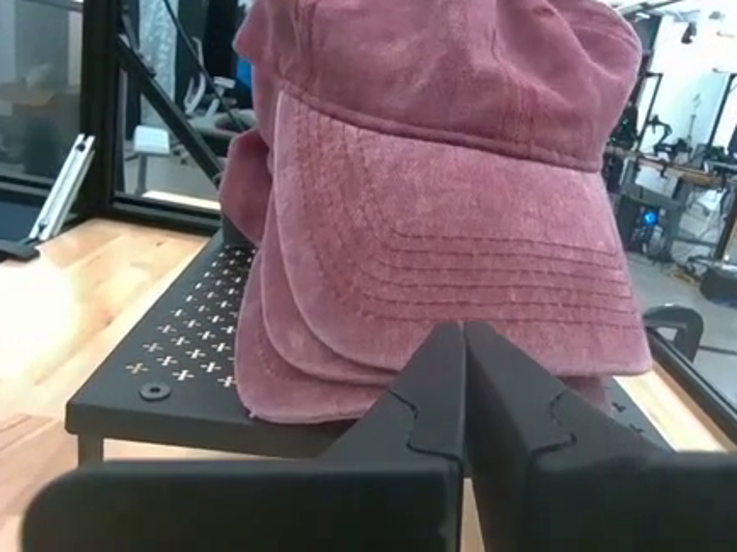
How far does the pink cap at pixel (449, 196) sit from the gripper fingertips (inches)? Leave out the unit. 3.4
